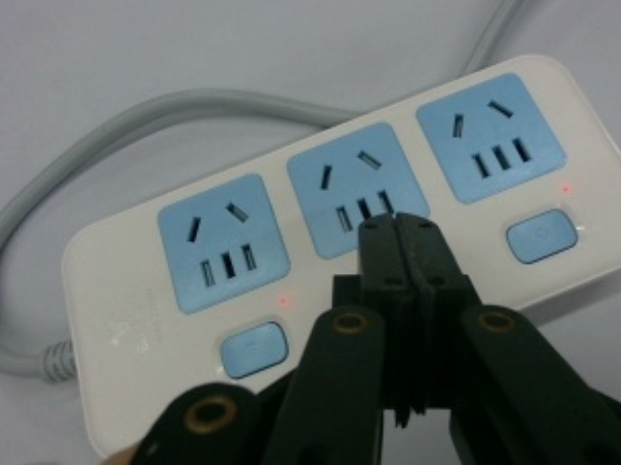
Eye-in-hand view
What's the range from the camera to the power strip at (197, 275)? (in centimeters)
Maybe 12.7 cm.
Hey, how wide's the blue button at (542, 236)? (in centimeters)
Around 1.0 cm across.
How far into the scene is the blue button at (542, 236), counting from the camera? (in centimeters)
I'd estimate 12.1 cm.
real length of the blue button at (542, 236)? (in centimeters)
Roughly 1.8 cm at its longest.
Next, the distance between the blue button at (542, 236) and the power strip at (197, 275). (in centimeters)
9.7 cm
